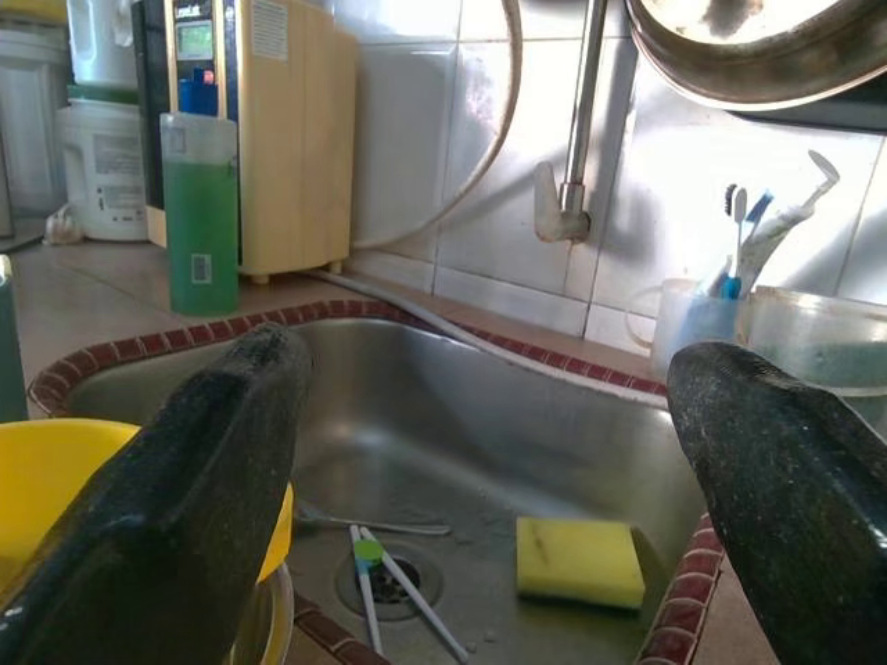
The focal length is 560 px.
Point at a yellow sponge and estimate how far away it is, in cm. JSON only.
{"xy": [577, 560], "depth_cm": 43.7}
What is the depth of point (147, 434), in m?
0.064
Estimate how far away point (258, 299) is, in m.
0.571
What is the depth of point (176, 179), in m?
0.475
